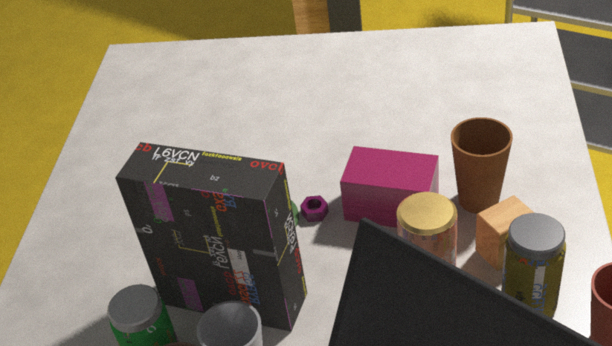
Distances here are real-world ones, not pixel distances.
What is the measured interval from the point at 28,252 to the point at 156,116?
0.304 meters

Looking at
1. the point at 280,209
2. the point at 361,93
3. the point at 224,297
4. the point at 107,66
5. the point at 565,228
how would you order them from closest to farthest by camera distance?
the point at 280,209
the point at 224,297
the point at 565,228
the point at 361,93
the point at 107,66

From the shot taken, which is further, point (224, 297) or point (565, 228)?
point (565, 228)

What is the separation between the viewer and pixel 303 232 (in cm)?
105.2

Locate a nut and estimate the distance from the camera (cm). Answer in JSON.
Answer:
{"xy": [315, 213], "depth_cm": 105.2}

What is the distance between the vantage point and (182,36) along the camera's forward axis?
2630mm

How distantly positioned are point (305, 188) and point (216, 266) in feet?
0.827

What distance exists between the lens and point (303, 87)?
1283 mm

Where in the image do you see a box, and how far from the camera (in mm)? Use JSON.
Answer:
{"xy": [384, 183], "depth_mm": 999}

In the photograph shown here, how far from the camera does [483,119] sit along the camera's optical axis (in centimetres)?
101.0

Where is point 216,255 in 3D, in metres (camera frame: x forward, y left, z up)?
(0.879, 0.098, -0.090)

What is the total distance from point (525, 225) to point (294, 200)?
0.349 metres

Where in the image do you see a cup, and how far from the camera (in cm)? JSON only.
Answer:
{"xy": [480, 169], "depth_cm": 97.6}

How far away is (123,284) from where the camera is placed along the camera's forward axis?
40.22 inches

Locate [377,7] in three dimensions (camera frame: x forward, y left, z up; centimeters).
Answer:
(262.0, -23.2, 53.8)

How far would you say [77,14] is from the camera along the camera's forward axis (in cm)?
281.2

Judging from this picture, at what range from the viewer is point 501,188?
1.027 metres

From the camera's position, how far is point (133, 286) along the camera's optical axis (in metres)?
0.890

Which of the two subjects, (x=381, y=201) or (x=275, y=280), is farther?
(x=381, y=201)

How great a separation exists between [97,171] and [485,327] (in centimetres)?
66.8
